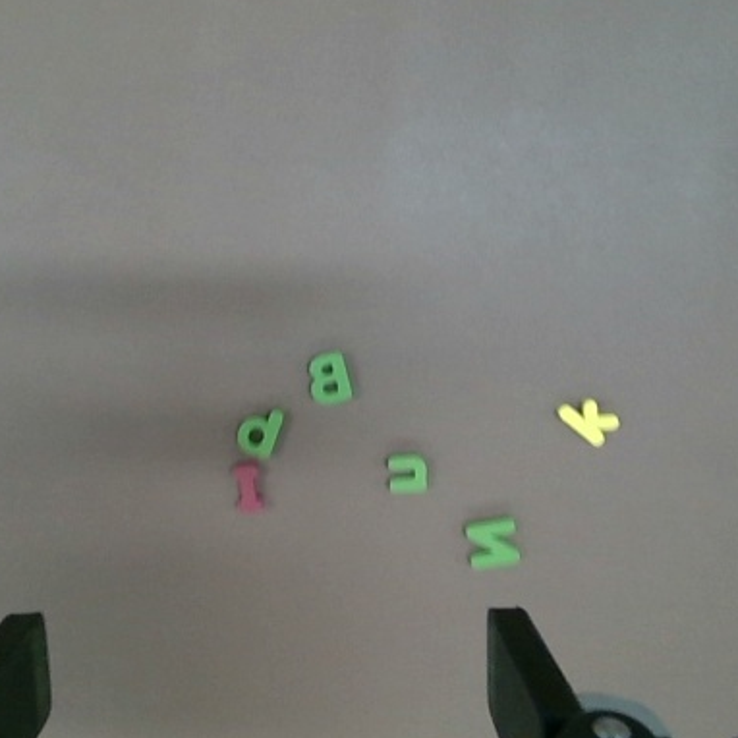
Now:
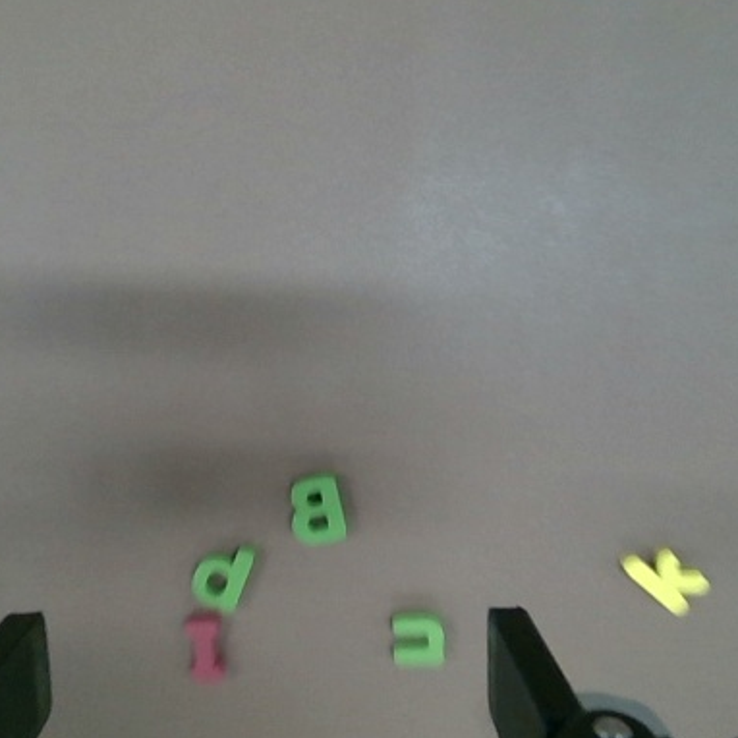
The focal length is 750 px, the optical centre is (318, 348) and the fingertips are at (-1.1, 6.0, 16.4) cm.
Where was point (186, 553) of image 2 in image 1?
[231, 416]
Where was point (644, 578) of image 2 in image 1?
[573, 421]
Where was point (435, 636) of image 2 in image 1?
[420, 470]
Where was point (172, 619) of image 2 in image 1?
[221, 468]
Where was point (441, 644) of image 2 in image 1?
[424, 475]
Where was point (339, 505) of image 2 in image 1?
[346, 374]
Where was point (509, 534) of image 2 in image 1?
[472, 392]
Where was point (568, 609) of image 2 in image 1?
[517, 446]
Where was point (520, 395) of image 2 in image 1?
[479, 287]
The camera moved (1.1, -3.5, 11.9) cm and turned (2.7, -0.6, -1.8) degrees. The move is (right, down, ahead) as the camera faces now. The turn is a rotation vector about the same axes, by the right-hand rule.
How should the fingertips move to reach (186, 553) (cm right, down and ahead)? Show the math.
Match in image 1: (231, 416)
Lens distortion: small
Corrected for the turn = (231, 416) rotated by (-2.7, 0.6, 1.8) degrees = (236, 449)
Disparity in y = 449 − 553 = -104 px
Pixels from centre = 449 − 348 = 101 px
Depth = (focal length × move down − pixels from centre × move ahead) ÷ disparity = (750 × (-3.5) − 101 × 11.9) ÷ (-104) = (-2625 − 1201.9) ÷ (-104) = -3826.9 ÷ (-104) = 36.8 cm
Right of the camera = (x − centre x) × depth ÷ focal length = (186 − 318) × 36.8 ÷ 750 = -6.5 cm
Down from the camera = (y − centre y) × depth ÷ focal length = (553 − 348) × 36.8 ÷ 750 = 10.1 cm
From the fingertips = (right, down, depth) − fingertips = (-6.5, 10.1, 36.8) − (-1.1, 6.0, 16.4) = (-5.4, 4.1, 20.4) cm
Is that point where the fingertips would close? no
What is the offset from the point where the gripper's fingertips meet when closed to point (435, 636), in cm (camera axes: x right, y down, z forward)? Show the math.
Match in image 1: (420, 470)
Lens distortion: small
Corrected for the turn = (420, 470) rotated by (-2.7, 0.6, 1.8) degrees = (424, 510)
Disparity in y = 510 − 636 = -126 px
Pixels from centre = 510 − 348 = 162 px
Depth = (focal length × move down − pixels from centre × move ahead) ÷ disparity = (750 × (-3.5) − 162 × 11.9) ÷ (-126) = (-2625 − 1927.8) ÷ (-126) = -4552.8 ÷ (-126) = 36.1 cm
Right of the camera = (x − centre x) × depth ÷ focal length = (435 − 318) × 36.1 ÷ 750 = 5.6 cm
Down from the camera = (y − centre y) × depth ÷ focal length = (636 − 348) × 36.1 ÷ 750 = 13.9 cm
From the fingertips = (right, down, depth) − fingertips = (5.6, 13.9, 36.1) − (-1.1, 6.0, 16.4) = (6.7, 7.9, 19.7) cm
Is that point where the fingertips would close? no
